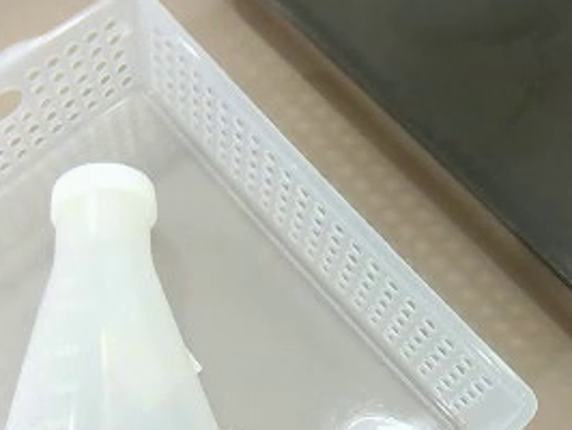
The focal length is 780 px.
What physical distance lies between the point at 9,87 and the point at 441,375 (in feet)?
0.834

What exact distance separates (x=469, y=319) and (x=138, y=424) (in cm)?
18.9

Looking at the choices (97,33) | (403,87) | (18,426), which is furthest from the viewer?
(403,87)

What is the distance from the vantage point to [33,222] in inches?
16.27

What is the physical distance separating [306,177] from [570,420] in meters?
0.189

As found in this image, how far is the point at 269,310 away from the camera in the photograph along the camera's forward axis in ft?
1.308

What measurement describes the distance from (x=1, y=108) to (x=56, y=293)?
0.489 feet

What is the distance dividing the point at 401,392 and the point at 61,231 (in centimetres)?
18.5

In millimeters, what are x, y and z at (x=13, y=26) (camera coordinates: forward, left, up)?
(466, 176, 117)

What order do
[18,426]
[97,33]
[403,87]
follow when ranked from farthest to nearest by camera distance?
[403,87], [97,33], [18,426]

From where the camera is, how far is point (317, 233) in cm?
37.1

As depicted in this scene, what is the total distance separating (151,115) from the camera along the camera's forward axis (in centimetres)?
44.0

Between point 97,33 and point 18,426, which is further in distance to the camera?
point 97,33

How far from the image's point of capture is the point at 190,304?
0.399 metres

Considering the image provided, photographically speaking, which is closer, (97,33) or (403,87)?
(97,33)

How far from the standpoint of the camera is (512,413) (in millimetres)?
308

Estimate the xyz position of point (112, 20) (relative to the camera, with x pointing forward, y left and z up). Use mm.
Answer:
(390, 92, 100)

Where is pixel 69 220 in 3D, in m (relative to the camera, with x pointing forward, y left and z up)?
(0.359, 0.103, -0.002)

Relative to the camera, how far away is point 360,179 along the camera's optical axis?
1.417ft

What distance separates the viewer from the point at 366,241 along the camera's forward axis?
0.338 meters

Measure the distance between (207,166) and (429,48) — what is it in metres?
0.155

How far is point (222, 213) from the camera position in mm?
419
